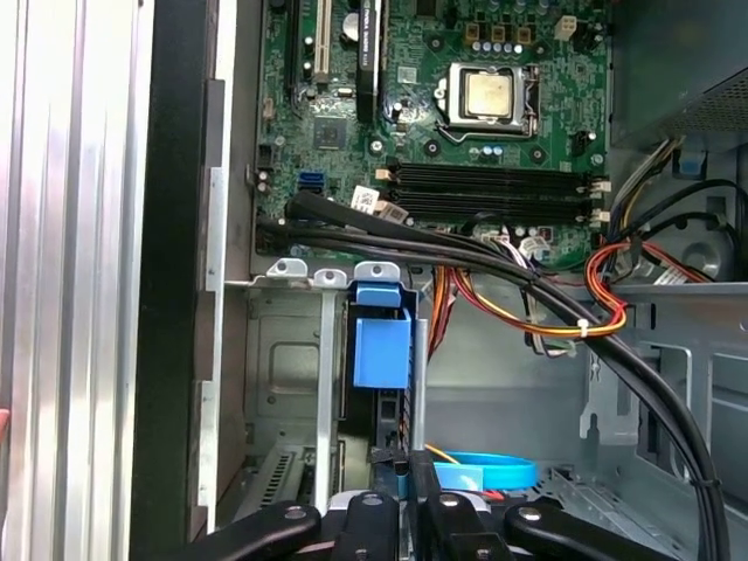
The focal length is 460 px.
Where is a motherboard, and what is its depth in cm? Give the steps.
Position in the image: (435, 113)
Opposite edges: (259, 125), (606, 134)
Size in pixels = √((606 - 259)² + (134 - 125)²) = 347 px
Actual size ≈ 24.7 cm
Depth = focal length · actual size / size in pixels = 460 · 24.7 / 347 = 32.7 cm
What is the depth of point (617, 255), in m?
0.32
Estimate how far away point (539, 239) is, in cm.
30.8
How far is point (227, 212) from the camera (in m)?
0.17
